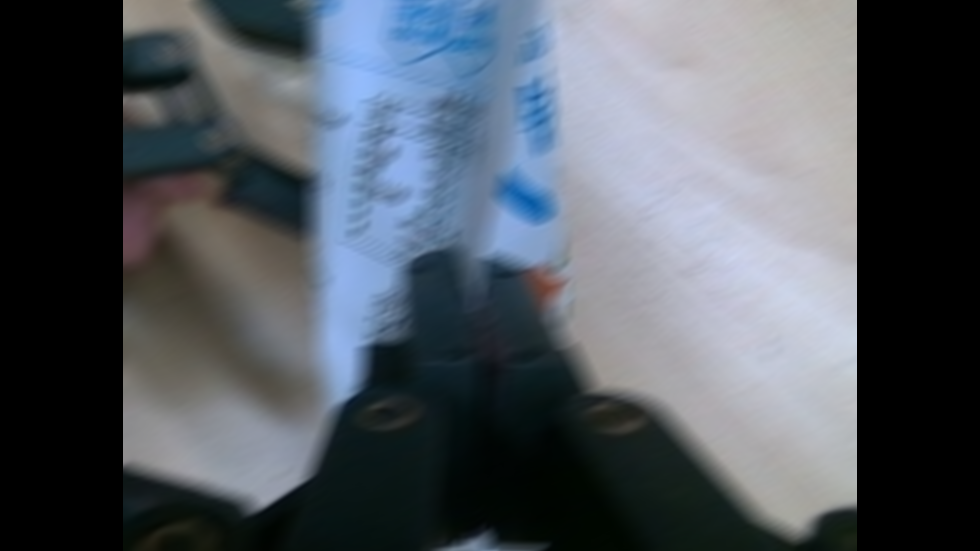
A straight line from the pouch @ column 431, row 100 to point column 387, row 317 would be 0.041 m long.
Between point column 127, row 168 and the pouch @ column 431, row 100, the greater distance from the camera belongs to point column 127, row 168.
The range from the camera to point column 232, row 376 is 0.231 m.
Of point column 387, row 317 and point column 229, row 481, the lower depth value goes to point column 387, row 317.
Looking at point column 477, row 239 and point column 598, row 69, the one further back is point column 598, row 69.
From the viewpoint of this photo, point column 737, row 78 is 0.260 m away.
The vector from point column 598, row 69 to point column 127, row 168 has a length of 0.170 m.
